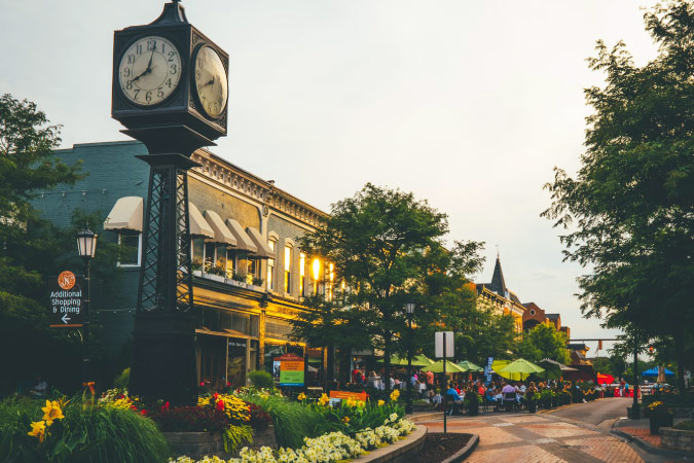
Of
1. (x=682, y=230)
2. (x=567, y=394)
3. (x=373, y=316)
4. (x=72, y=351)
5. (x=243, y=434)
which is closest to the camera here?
(x=243, y=434)

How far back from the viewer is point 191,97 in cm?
1088

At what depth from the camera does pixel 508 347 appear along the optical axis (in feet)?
181

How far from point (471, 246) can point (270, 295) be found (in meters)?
10.3

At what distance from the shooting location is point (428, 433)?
19750 mm

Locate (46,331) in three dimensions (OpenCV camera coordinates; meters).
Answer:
(-10.22, 3.41, 25.22)

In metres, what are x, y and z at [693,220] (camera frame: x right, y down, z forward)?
(9.65, -0.30, 20.64)

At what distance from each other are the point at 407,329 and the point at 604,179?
14.1 meters

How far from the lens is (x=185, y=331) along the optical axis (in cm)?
1045

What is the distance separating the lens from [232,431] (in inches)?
385

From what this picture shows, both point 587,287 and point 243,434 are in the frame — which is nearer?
point 243,434

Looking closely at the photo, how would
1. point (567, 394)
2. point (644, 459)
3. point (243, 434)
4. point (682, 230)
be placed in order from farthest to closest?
point (567, 394) → point (682, 230) → point (644, 459) → point (243, 434)

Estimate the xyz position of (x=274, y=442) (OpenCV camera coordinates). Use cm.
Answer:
(-107, 310, 1087)

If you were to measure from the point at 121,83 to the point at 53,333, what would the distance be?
16.9 m

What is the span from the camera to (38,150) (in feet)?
80.0

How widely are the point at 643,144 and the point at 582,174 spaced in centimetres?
996

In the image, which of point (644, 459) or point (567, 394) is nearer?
point (644, 459)

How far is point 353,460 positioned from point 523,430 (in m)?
14.3

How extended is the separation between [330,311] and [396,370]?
1486 cm

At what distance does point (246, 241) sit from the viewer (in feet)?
109

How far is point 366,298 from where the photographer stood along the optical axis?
34.8 metres

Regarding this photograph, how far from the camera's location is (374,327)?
114 ft

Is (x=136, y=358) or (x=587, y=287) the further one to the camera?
(x=587, y=287)
